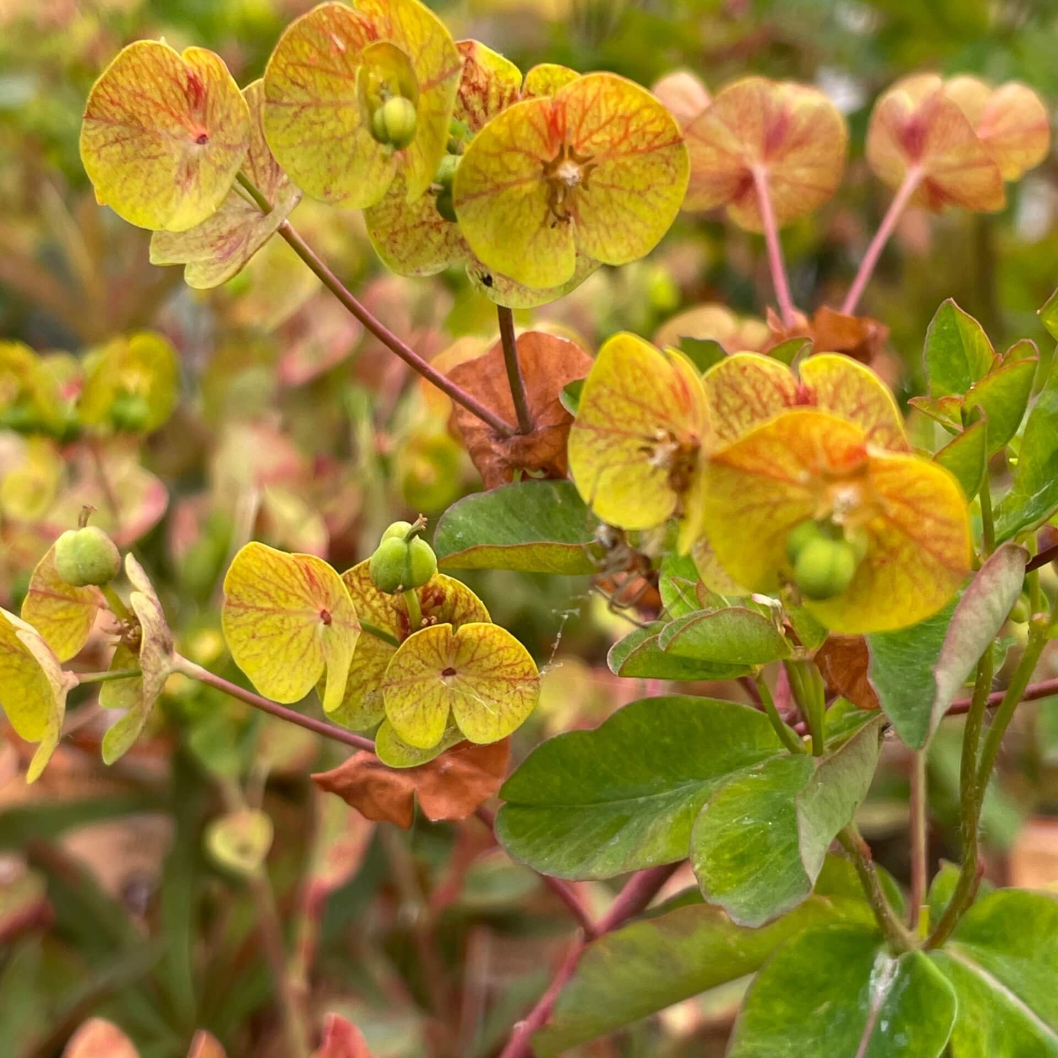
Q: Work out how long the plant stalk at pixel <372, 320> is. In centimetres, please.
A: 3.0 centimetres
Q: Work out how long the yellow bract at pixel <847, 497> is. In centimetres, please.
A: 1.9 centimetres
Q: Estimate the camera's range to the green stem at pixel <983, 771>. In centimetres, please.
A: 13.9 centimetres
